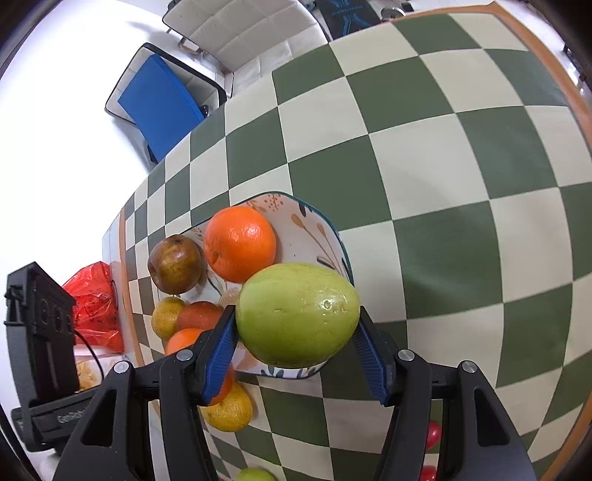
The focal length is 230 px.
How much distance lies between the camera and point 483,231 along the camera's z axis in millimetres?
117

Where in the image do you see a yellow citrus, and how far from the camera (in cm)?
(229,411), 18.7 cm

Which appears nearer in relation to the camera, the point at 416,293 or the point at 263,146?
the point at 416,293

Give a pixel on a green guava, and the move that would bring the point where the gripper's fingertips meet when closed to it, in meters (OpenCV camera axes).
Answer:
[296, 316], offset (0.000, -0.012, -0.044)

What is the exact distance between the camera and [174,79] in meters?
0.546

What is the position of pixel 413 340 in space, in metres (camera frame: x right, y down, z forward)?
(0.088, 0.066, 0.143)

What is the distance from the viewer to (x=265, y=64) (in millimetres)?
598

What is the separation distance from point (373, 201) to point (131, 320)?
563 millimetres

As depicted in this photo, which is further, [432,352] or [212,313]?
[212,313]

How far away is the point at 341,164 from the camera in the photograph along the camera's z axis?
0.567ft

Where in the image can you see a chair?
(236,29)

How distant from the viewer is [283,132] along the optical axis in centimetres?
20.2

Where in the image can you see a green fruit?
[255, 474]

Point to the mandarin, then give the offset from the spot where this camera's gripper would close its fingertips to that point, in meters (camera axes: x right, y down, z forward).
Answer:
(239,242), offset (-0.039, -0.042, 0.027)

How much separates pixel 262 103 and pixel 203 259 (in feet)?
0.628

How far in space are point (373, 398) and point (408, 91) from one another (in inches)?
10.27

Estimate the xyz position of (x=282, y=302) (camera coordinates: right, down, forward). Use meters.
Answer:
(-0.005, 0.020, 0.087)

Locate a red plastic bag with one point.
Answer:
(96, 307)

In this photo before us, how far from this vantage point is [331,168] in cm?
17.7

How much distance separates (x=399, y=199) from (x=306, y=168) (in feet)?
0.274

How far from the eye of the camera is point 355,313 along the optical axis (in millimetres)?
93

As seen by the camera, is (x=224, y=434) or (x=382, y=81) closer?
(x=382, y=81)

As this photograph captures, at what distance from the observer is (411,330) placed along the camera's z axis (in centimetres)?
14.4
